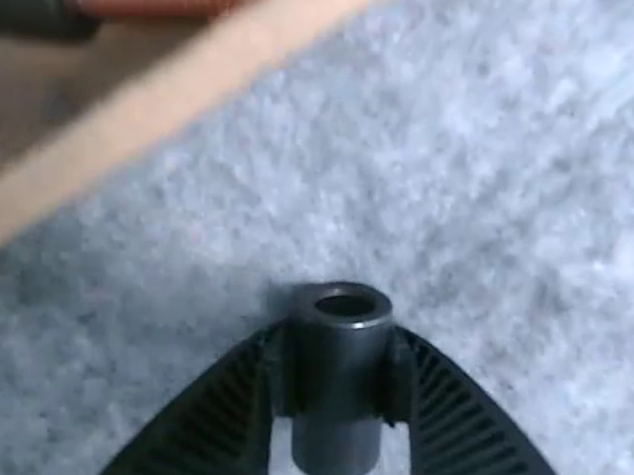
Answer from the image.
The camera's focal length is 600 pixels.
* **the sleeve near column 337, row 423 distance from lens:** 113mm
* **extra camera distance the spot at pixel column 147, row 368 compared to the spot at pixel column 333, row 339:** 26mm
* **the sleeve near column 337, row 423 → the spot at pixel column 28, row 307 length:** 67mm
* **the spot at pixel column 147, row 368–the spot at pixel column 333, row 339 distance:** 47mm
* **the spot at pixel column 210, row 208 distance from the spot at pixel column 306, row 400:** 40mm
